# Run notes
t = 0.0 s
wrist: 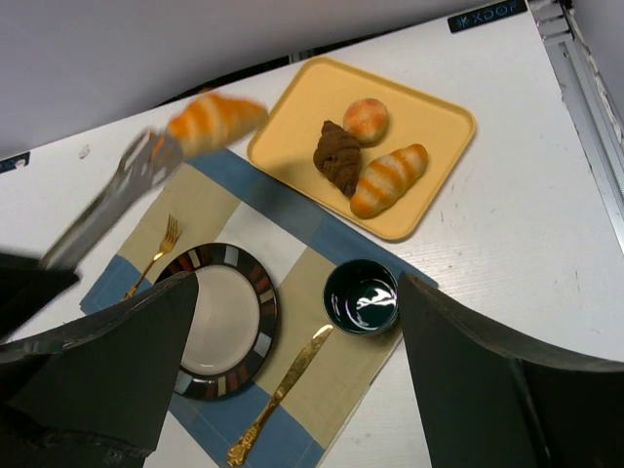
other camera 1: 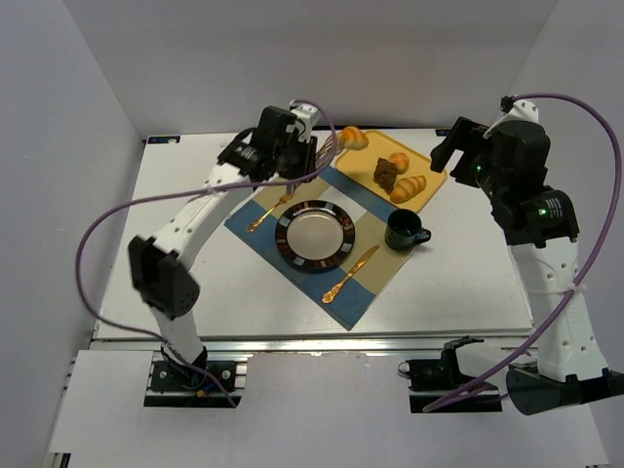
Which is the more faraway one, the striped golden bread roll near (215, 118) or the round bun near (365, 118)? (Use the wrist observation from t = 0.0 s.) round bun
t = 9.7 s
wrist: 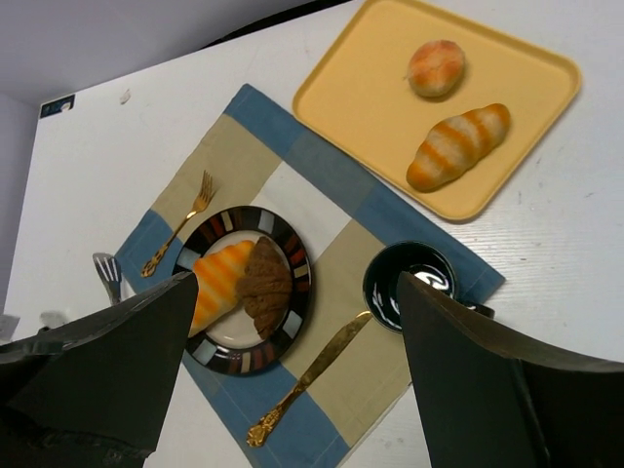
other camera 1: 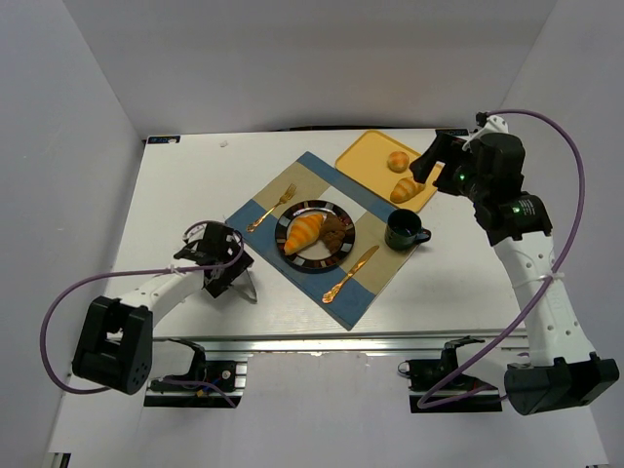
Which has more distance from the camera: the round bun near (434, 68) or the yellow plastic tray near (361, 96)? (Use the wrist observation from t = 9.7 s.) yellow plastic tray
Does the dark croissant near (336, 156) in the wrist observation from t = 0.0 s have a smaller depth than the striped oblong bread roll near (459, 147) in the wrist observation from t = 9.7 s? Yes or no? No
